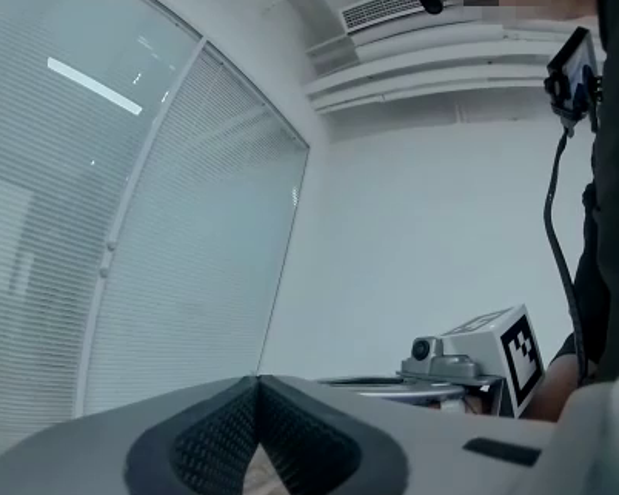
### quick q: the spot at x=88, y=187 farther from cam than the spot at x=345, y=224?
Nope.

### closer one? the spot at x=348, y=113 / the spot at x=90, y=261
The spot at x=90, y=261.

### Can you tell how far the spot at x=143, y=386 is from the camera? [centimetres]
82.2 centimetres.

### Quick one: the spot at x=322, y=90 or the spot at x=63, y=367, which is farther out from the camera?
The spot at x=322, y=90.

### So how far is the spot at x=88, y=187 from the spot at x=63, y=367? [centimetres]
74.4 centimetres.

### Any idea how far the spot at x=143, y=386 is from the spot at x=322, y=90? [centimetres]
249.5 centimetres.

